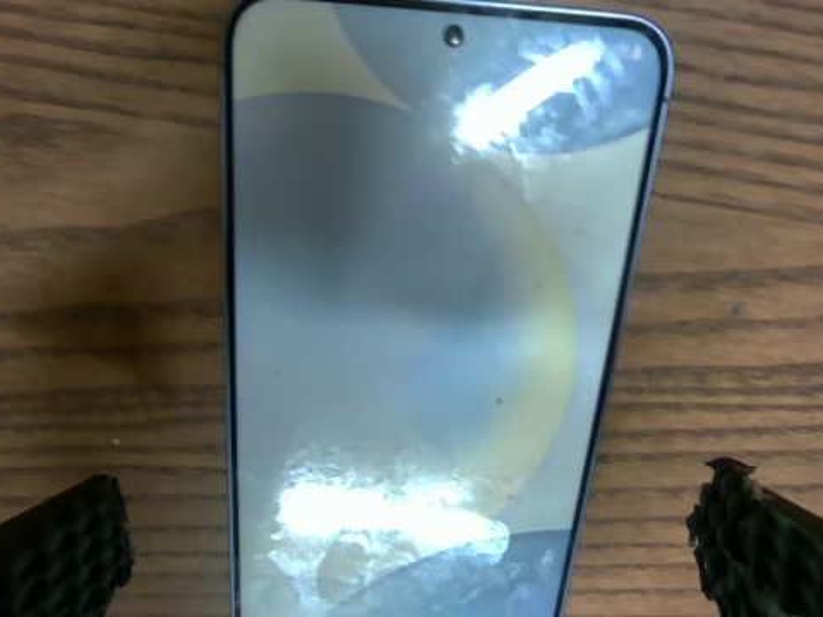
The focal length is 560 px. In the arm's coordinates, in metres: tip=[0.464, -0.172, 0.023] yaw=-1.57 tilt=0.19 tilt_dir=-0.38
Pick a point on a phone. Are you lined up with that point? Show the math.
Phone: at (441, 125)
Where the gripper would land: (384, 448)
Error right in the picture ≈ 0.009 m
Error up in the picture ≈ 0.063 m
Picture right, in the arm's axes = (cos(yaw), sin(yaw)) = (cos(-1.57), sin(-1.57)) = (0.001, -1.000)
Picture up, in the arm's axes = (-sin(yaw), cos(yaw)) = (1.000, 0.001)
Move = error right × picture right + error up × picture up = 0.009 × (0.001, -1.000) + 0.063 × (1.000, 0.001) = (0.063, -0.009) m
New position = tip + move = (0.464, -0.172) + (0.063, -0.009) = (0.527, -0.181) m
Distance to move = √(0.063² + (-0.009)²) = 0.064 m
Lined up (within 0.02 m)? 0.064 ≥ 0.02, so no
